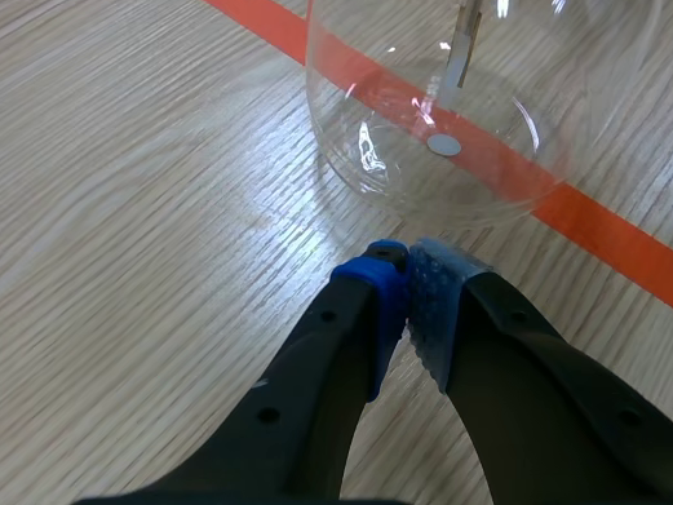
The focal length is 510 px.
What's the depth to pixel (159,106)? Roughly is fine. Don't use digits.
nineteen centimetres
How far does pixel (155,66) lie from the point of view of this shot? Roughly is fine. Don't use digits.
twenty centimetres
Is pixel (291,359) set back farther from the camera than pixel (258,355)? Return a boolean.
false
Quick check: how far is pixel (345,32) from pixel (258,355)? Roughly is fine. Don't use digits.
fourteen centimetres
